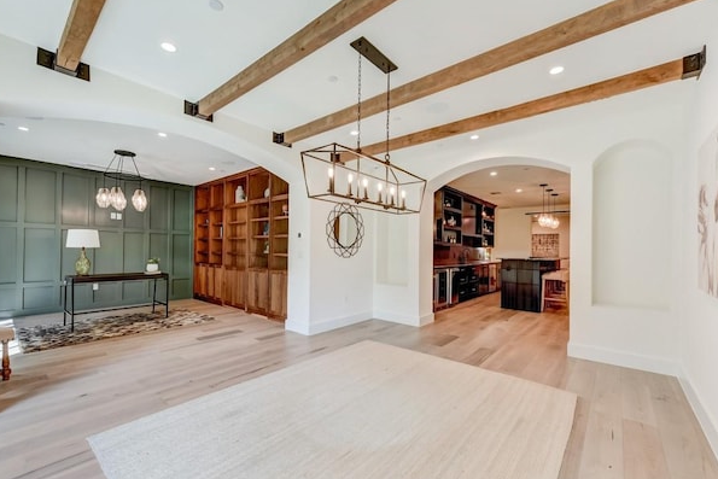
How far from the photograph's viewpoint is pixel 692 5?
2.21 m

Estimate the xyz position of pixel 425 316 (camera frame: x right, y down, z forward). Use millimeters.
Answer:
(1167, 1369, 5605)

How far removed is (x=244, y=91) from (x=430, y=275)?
167 inches

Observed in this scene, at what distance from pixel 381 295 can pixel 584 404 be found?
364cm

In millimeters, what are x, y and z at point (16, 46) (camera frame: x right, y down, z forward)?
(-2798, -1573, 2574)

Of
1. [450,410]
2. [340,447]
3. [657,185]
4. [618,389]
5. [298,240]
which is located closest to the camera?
[340,447]

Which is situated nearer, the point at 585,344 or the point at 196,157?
the point at 585,344

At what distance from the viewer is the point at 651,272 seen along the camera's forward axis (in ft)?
12.6

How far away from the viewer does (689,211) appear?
3206 millimetres

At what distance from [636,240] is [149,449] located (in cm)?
528

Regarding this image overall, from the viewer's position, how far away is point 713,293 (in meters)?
2.28

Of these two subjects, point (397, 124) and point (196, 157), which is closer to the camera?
point (397, 124)

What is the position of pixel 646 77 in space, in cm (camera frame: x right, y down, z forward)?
(259, -145, 294)

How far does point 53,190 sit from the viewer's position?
6.14m

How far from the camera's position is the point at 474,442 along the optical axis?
215 cm

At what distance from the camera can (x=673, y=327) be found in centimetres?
349

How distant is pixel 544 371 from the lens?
11.5ft

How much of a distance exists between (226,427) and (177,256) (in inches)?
266

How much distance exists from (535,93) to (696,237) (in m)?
1.97

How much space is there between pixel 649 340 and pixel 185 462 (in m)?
4.64

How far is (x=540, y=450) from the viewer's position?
207 cm

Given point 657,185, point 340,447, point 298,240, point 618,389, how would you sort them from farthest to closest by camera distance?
point 298,240
point 657,185
point 618,389
point 340,447

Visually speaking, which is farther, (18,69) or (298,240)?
(298,240)
